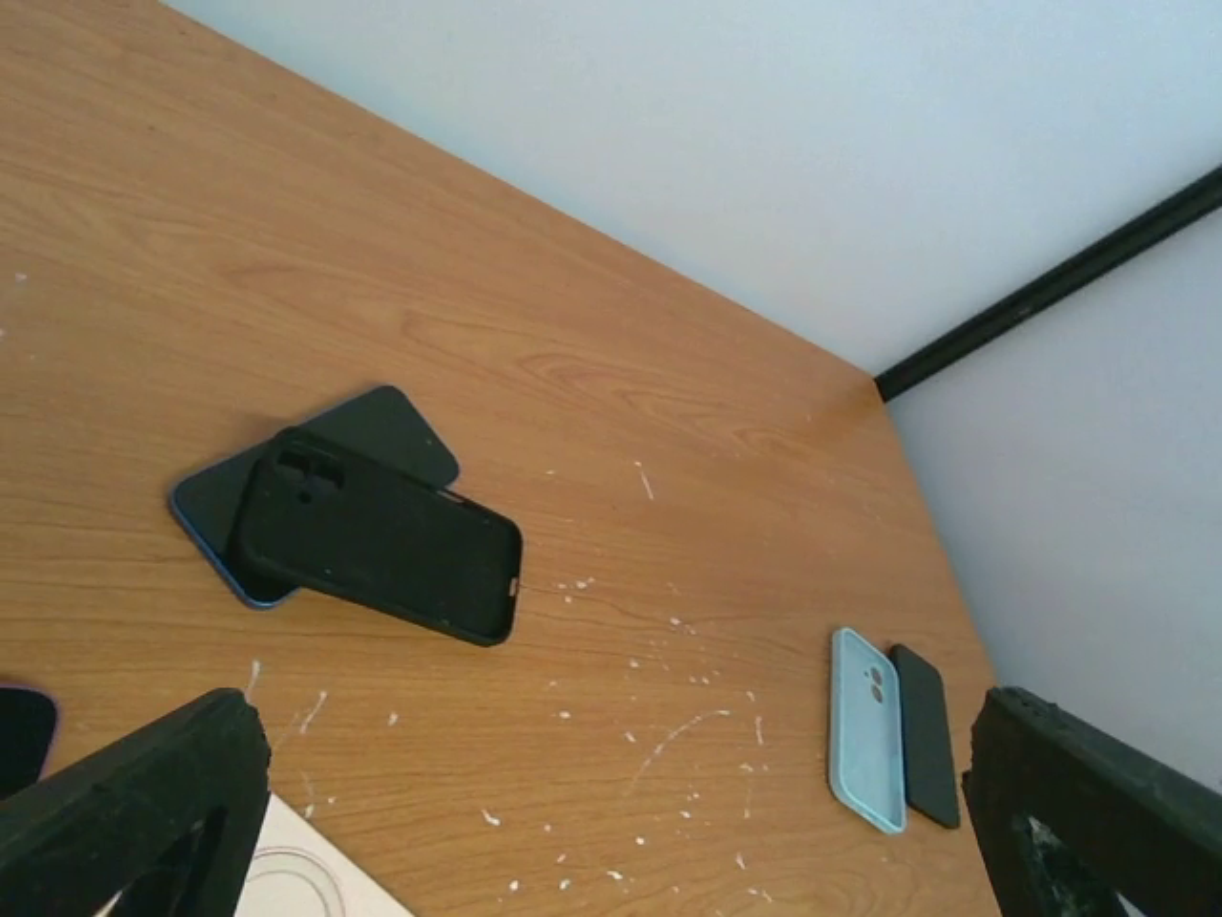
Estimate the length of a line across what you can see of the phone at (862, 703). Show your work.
True size ≈ 15.4 cm
Opposite edges: (859, 638), (869, 823)
Size in pixels = √((869 − 859)² + (823 − 638)²) = 185 px
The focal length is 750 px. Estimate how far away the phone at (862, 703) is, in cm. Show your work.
Depth = focal length × true size / size in pixels = 750 × 15.4 / 185 = 62.4 cm
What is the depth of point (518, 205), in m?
0.636
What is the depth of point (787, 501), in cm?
69.0
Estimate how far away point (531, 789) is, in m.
0.382
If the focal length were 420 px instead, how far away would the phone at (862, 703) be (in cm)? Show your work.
Depth = focal length × true size / size in pixels = 420 × 15.4 / 185 = 35.0 cm
